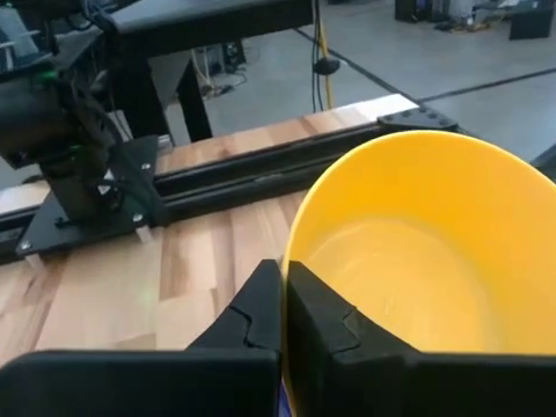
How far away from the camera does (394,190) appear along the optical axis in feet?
0.476

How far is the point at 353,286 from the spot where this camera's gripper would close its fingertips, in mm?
41

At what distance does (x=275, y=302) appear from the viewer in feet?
0.251

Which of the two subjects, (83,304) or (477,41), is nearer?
(83,304)

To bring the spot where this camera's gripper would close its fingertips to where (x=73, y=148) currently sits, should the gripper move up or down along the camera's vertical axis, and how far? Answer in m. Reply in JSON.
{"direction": "up", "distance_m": 0.071}

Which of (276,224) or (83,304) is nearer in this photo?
(83,304)

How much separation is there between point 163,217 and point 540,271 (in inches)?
11.68

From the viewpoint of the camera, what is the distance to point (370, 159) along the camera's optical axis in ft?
0.438

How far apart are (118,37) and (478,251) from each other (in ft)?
1.677

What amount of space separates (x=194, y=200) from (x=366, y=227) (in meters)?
0.244

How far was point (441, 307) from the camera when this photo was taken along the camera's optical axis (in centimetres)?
14.5

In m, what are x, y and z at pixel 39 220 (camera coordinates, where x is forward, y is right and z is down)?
(0.356, -0.237, 0.012)

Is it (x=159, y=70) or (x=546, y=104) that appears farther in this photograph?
(x=546, y=104)

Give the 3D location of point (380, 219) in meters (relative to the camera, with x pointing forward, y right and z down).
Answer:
(0.149, 0.039, 0.004)

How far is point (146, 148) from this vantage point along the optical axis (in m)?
0.470

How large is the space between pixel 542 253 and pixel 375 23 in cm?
518.1

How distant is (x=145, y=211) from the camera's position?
1.127 feet

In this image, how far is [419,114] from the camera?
1.402ft

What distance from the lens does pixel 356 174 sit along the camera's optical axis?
134mm

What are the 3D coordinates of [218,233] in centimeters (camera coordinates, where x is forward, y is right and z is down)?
(34.1, -5.5, 2.3)

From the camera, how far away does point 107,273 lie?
12.45 inches

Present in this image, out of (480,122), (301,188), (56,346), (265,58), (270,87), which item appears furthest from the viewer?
(265,58)

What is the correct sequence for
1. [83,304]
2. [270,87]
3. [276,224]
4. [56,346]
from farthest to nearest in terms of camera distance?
[270,87] > [276,224] > [83,304] > [56,346]

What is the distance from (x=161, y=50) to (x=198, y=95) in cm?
59.4

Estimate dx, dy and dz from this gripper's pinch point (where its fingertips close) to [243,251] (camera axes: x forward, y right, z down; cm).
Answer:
(20.5, -3.1, 1.7)

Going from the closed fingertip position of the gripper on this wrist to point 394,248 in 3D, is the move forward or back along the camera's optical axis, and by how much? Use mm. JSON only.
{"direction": "forward", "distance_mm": 39}
